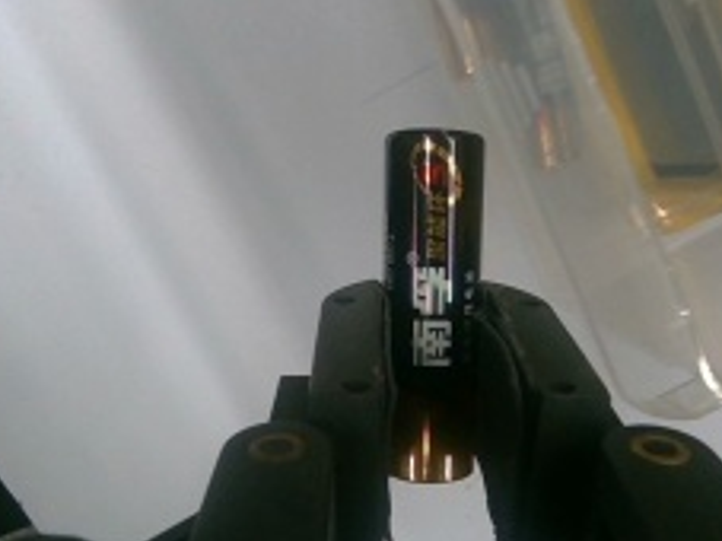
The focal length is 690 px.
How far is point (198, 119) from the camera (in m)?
0.277
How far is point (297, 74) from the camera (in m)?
0.279
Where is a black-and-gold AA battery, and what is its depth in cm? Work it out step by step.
Pixel: (434, 157)
Opposite edges: (434, 132), (434, 478)
Size in the image = 478 − 132 = 346 px
True size ≈ 5.4 cm
Depth = focal length × true size / size in the image = 690 × 5.4 / 346 = 10.8 cm
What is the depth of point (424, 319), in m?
0.106
